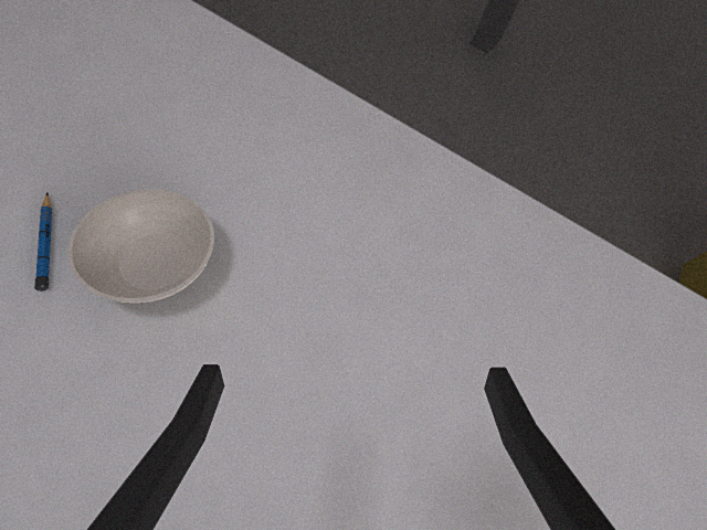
For this image, determine the depth of the pencil at [43, 246]. (in metres)
It's about 0.318m away.
Range to point [699, 246]? (in metres)
It's 1.477m away.
What's the camera's distance to the bowl at [140, 245]? (in metres)
It's about 0.337m away.
Depth reading at point [423, 459]? (in metres)
The camera is 0.293m from point [423, 459].
What's the length of the vector from the bowl at [140, 245] to the pencil at [43, 246]? (in metres)
roughly 0.071m
How far from the camera would you say point [587, 103] is? (in metres)
Roughly 1.832m from the viewpoint.
